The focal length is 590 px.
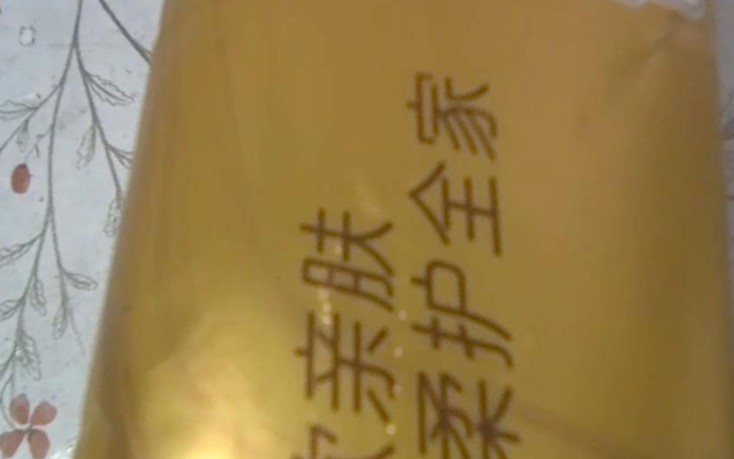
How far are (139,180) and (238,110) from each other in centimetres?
1.5

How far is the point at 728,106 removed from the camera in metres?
0.147

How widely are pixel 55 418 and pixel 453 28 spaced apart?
13.0 cm

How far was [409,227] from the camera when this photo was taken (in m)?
0.067

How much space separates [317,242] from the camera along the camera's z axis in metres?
0.067

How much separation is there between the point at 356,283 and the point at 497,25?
36 millimetres

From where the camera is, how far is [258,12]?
3.04 inches

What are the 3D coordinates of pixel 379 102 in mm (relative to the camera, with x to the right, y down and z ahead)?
(2, -14, 72)

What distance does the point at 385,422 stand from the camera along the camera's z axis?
2.41 inches

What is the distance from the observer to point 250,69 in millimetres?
75

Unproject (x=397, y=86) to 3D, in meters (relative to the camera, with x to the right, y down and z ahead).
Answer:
(0.004, -0.016, 0.073)

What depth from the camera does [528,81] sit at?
0.072 m

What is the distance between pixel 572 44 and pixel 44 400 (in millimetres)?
142

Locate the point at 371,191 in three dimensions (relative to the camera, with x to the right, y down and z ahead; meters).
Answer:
(0.001, -0.004, 0.069)

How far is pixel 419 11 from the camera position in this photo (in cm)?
7.6

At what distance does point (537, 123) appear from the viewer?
71mm

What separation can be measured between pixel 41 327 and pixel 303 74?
11.7 centimetres
